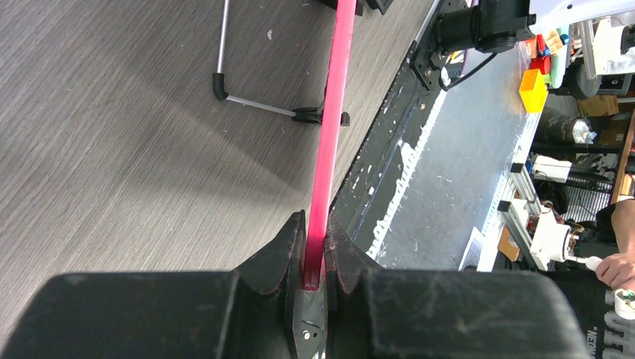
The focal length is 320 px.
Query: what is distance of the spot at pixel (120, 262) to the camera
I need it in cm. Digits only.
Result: 27.6
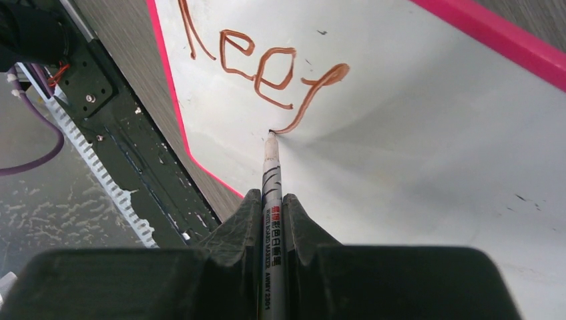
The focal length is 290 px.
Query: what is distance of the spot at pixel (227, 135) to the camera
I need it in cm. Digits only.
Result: 22.3
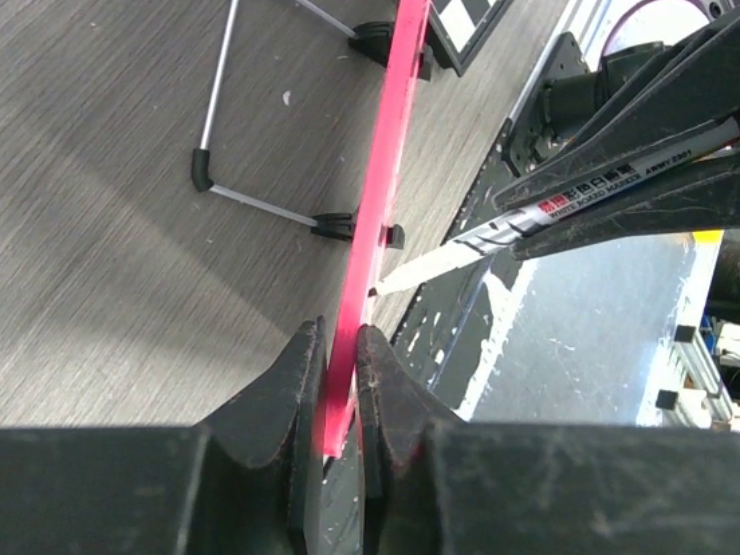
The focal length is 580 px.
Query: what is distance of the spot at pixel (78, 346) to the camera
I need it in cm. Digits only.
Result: 30.6
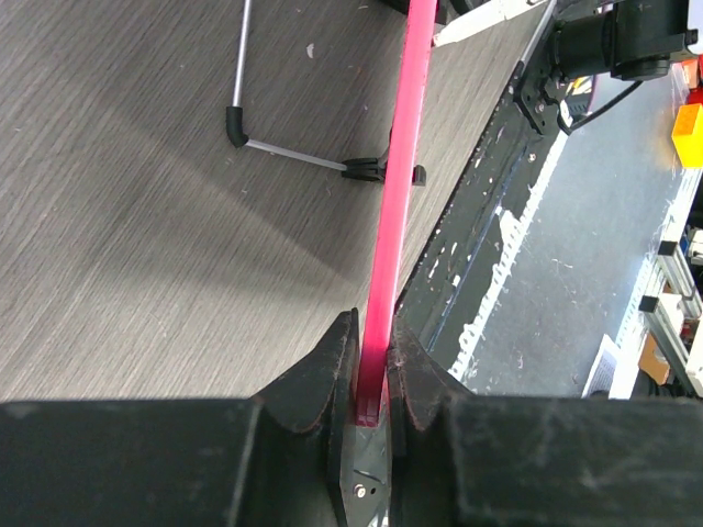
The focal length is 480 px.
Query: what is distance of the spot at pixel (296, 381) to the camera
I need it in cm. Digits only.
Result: 8.9
